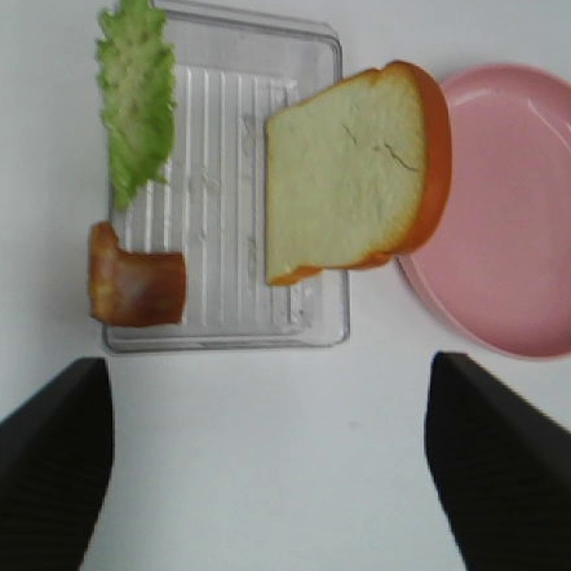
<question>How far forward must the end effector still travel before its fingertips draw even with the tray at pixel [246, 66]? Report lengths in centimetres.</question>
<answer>32.1</answer>
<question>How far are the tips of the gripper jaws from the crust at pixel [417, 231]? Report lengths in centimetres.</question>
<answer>18.2</answer>
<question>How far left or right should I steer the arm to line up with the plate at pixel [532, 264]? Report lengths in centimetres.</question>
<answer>right: 19.4</answer>
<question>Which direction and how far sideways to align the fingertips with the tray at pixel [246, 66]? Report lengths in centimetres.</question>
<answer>left: 0.9</answer>
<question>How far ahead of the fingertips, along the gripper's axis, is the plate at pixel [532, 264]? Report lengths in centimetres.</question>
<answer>31.5</answer>
